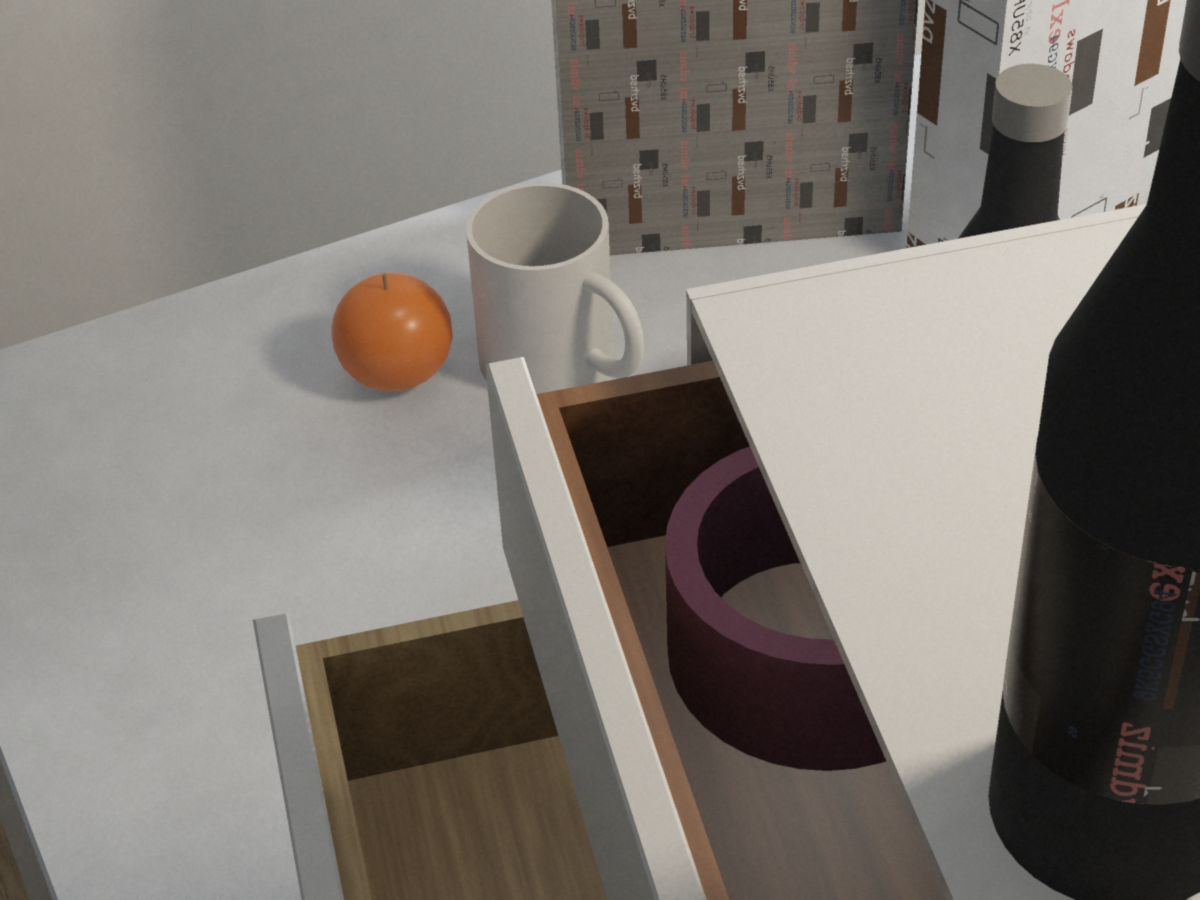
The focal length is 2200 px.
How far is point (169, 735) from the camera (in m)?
1.033
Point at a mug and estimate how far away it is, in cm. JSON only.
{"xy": [548, 298], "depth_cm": 114.2}
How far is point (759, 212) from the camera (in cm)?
127.0
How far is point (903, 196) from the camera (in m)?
1.271
